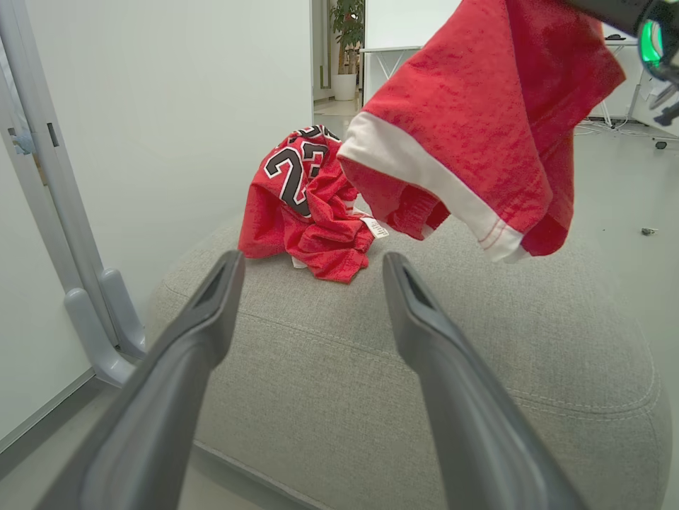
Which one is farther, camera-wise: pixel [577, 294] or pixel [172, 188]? Pixel [172, 188]
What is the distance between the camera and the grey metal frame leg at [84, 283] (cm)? 55.1 cm
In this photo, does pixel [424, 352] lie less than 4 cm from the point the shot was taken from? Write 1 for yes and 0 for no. 0
